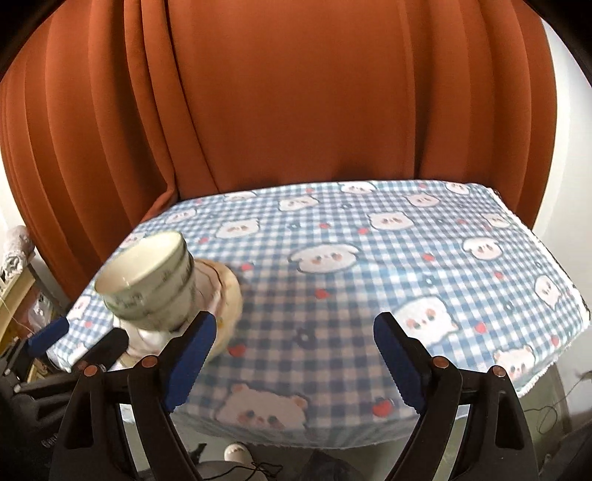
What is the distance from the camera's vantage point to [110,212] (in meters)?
0.609

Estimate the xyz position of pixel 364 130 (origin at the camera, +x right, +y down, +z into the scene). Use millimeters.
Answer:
(189, -331, 531)

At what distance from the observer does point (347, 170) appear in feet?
2.019

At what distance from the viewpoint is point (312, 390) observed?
214mm

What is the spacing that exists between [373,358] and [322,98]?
1.880 ft

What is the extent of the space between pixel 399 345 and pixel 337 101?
0.589 meters

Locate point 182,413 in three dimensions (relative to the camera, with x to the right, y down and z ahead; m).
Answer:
(-0.133, 0.190, 0.195)

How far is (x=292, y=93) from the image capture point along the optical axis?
0.473 metres

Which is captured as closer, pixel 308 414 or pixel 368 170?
pixel 308 414

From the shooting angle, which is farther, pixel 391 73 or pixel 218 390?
pixel 391 73

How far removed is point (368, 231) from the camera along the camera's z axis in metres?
0.440

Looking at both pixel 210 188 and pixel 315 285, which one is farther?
pixel 210 188

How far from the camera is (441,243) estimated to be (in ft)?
1.241

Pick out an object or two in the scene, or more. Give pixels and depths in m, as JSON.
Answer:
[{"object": "table", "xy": [370, 259], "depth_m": 0.370}]

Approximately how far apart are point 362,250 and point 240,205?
35.3 cm

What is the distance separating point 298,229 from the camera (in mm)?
466

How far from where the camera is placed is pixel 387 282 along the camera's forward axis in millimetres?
327

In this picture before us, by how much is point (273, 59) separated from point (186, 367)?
0.621 meters
